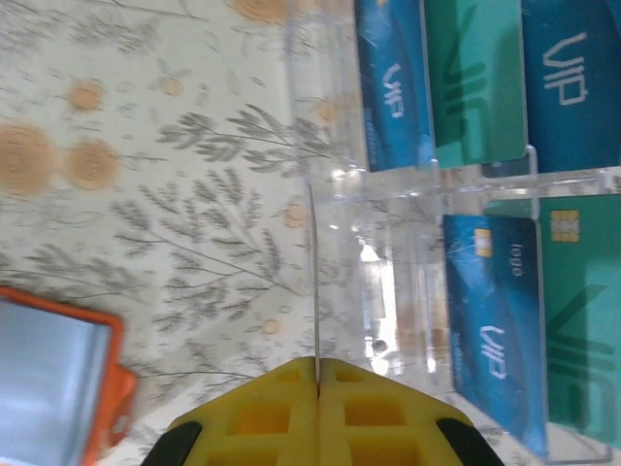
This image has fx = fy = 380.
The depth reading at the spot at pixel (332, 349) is 22.7 cm.
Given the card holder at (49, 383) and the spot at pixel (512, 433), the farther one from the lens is the card holder at (49, 383).
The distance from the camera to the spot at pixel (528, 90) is 13.2 cm.
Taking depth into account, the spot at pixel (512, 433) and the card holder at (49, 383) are 24.1 cm apart.
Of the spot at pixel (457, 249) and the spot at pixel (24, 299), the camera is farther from the spot at pixel (24, 299).
